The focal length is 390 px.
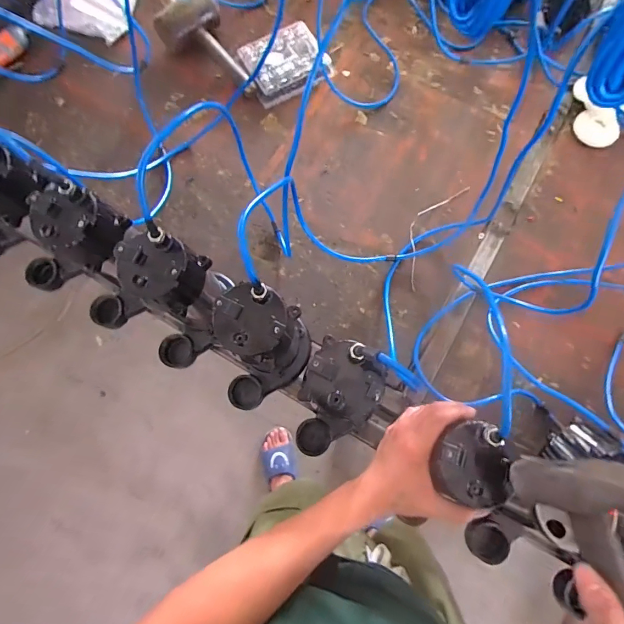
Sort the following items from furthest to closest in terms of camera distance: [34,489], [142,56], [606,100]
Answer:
[34,489] → [142,56] → [606,100]

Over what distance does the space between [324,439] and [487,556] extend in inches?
11.02

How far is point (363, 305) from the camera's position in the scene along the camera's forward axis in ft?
2.270

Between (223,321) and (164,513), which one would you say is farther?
(164,513)

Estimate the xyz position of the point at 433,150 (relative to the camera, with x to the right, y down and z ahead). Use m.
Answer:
(0.241, -0.320, 0.769)

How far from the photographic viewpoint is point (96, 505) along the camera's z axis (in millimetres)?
1369

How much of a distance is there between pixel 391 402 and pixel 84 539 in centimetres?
131.0

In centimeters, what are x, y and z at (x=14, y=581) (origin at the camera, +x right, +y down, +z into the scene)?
(-97.4, 88.0, 127.1)

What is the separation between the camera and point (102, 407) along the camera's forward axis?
53.58 inches

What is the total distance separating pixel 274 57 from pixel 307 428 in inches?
29.18

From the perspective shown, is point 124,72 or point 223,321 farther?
point 124,72

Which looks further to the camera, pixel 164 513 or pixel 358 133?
pixel 164 513

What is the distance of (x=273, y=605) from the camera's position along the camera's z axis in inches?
15.39

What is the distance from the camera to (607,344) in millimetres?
657

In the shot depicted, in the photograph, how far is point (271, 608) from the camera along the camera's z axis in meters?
0.390

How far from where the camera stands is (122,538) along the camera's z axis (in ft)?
4.465

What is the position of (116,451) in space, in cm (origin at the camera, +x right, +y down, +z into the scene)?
(-69.9, 50.0, 139.2)

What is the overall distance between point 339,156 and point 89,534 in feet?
4.847

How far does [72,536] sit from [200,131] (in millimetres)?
1395

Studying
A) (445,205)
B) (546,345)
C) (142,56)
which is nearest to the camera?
(546,345)

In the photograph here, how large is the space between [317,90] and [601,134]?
571 mm

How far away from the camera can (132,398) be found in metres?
1.377

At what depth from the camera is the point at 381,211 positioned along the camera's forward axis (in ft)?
2.447
